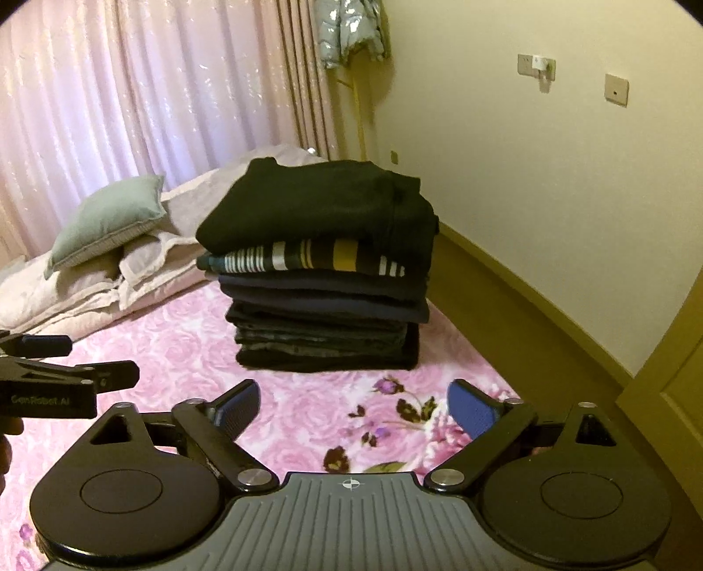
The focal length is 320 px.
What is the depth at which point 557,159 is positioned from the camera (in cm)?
104.0

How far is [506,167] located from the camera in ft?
4.272

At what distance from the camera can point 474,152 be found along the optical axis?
56.44 inches

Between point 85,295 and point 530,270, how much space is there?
5.784ft

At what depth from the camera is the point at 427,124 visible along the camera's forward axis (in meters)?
1.621

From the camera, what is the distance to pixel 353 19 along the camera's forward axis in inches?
49.83

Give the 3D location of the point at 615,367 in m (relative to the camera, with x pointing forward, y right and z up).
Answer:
(1.069, 1.143, -0.280)

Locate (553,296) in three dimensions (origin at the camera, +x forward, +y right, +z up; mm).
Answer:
(1334, 943, 27)

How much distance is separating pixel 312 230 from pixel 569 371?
4.193 ft

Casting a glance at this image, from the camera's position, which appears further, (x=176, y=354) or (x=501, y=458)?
(x=176, y=354)

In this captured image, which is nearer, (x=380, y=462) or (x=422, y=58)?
(x=380, y=462)

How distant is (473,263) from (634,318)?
3.089 feet

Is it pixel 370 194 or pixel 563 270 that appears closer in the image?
pixel 370 194

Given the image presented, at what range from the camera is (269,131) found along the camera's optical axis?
1783 millimetres

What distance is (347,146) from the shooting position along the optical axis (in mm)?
2070

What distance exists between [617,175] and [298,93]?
1.693 meters

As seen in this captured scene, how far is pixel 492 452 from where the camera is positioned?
64 millimetres
